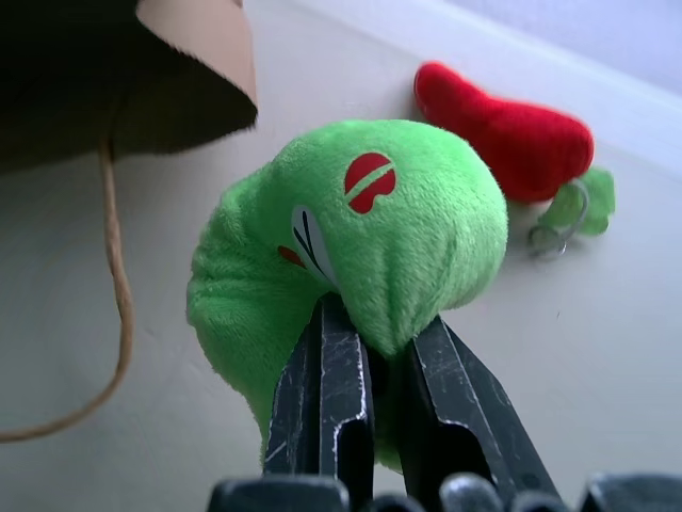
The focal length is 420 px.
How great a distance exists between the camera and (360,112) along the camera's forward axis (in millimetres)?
225

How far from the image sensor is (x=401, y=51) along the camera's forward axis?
9.58 inches

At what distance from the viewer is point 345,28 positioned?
0.249 meters

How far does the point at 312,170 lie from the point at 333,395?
49 mm

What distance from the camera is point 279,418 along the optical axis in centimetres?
6.1

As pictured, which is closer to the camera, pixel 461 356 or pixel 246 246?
pixel 461 356

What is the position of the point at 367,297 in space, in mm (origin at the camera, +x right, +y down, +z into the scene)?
(5, 7, 73)

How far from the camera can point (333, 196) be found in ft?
0.276

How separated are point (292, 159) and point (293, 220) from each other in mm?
14

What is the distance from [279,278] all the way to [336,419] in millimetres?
55

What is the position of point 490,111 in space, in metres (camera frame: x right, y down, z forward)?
(0.076, -0.071, 0.206)

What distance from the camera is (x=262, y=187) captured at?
0.108 metres

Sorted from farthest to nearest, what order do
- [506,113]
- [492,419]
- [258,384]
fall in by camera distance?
[506,113]
[258,384]
[492,419]

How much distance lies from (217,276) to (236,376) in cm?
2.7

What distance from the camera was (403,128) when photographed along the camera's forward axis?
88mm

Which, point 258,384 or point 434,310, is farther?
point 258,384

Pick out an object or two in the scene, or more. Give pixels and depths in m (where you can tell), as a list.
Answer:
- bright green plush blob (352, 245): 0.079 m
- red plush chili (501, 133)

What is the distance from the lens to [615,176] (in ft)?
0.703
